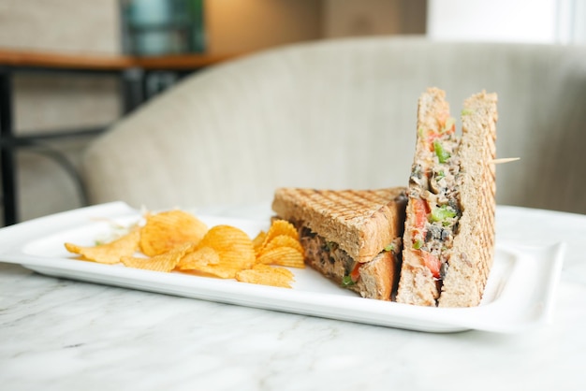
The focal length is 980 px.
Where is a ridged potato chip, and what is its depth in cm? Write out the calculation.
Pixel: (109, 249)
Edge pixels: (68, 251), (138, 244)
Apparent span = sqrt((138 - 68)^2 + (251 - 244)^2) = 70 px
True span: about 4.8 cm
Depth = focal length * true span / apparent span = 980 * 4.8 / 70 = 67.2 cm
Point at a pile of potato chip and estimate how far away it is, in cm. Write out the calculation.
Pixel: (203, 249)
Edge pixels: (65, 243), (302, 254)
Apparent span = sqrt((302 - 65)^2 + (254 - 243)^2) = 237 px
True span: about 16.3 cm
Depth = focal length * true span / apparent span = 980 * 16.3 / 237 = 67.4 cm
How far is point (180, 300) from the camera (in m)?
0.615
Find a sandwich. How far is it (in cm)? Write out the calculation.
Pixel: (450, 204)
Edge pixels: (439, 305), (469, 97)
Apparent span = sqrt((469 - 439)^2 + (305 - 97)^2) = 210 px
True span: about 13.4 cm
Depth = focal length * true span / apparent span = 980 * 13.4 / 210 = 62.5 cm
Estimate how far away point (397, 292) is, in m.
0.625
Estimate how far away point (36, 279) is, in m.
0.657
